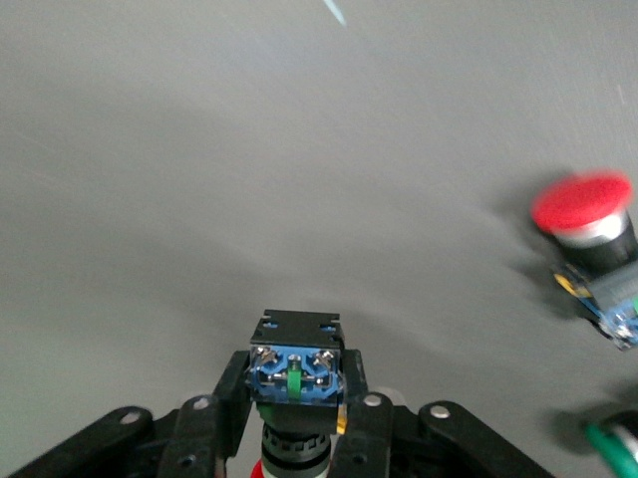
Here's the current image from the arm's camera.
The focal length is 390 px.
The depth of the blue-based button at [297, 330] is 15 centimetres.
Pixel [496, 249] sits 20 centimetres from the camera.
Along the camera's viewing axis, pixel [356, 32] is 17 centimetres out.
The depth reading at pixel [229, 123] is 19 centimetres.
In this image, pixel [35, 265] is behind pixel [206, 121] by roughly 3 centimetres.
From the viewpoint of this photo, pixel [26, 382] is 25 centimetres away.
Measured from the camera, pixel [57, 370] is 25 centimetres away.
